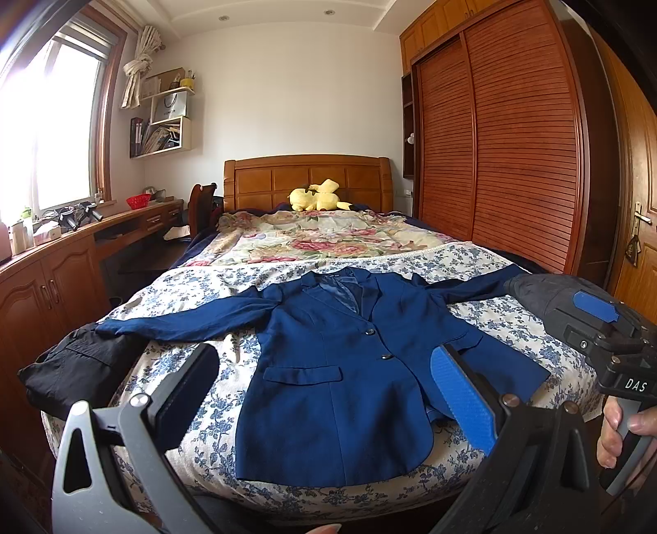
Query: Would you say pixel [198, 207] or the navy blue blazer @ [341, 369] is farther from the camera? If it isn't there, say "missing".
Result: pixel [198, 207]
Query: Where in the image do you see a yellow plush toy, and how far from the camera (in millimeters)? If it isn't there, say "missing".
Result: [316, 196], 1921mm
